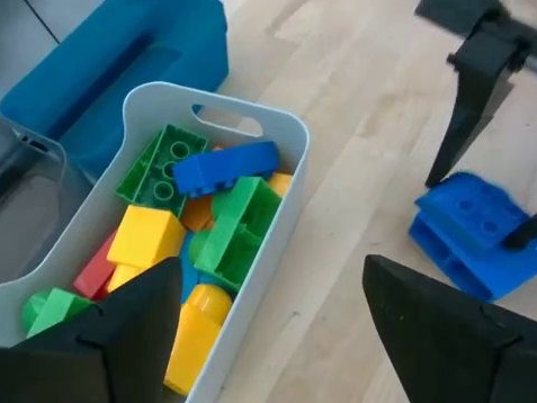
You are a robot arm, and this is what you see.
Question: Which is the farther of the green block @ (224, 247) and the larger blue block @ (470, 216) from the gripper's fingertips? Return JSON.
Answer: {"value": "larger blue block"}

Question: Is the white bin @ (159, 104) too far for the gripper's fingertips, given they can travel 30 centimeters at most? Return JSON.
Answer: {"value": false}

